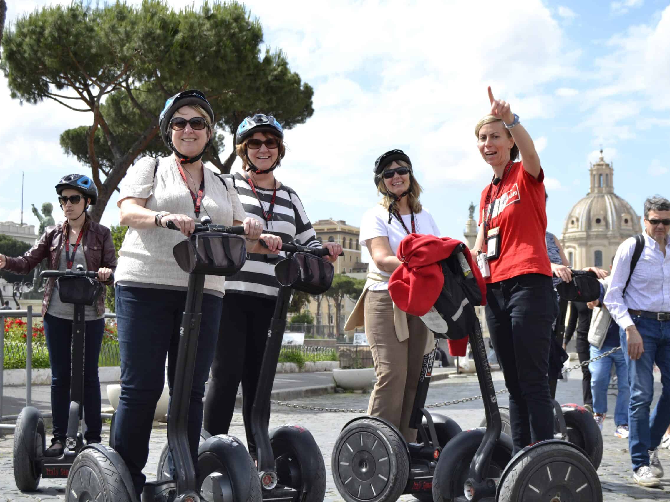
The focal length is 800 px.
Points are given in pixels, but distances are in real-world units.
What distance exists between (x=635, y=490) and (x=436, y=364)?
111 feet

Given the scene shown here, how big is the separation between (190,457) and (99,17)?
18.7 metres

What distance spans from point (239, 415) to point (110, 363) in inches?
190

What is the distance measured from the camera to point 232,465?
298 centimetres

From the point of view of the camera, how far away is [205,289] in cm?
308

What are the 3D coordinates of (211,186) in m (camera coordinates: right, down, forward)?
(-0.52, -0.27, 3.40)

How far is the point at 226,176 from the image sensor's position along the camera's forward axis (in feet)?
12.8

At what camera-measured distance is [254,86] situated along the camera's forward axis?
2031 centimetres

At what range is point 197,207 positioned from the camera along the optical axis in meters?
3.25

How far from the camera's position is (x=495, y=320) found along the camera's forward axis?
11.8 ft

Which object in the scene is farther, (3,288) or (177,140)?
(3,288)

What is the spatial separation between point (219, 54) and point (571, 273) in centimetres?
1606

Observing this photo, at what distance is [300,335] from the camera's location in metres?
24.3

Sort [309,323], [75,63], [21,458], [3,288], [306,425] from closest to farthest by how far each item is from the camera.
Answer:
[21,458] < [306,425] < [75,63] < [309,323] < [3,288]

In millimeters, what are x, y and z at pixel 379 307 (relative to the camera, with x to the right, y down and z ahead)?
(241, 307, 4345)

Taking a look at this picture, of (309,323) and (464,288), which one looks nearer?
(464,288)

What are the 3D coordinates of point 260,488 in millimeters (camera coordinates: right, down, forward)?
(-284, 912, 3078)

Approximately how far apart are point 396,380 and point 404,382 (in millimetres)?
71

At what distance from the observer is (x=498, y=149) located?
3.71 metres

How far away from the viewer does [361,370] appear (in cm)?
1389

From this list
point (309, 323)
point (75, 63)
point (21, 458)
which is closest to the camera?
point (21, 458)

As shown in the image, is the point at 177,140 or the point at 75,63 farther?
the point at 75,63

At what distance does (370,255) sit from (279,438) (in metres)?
1.25
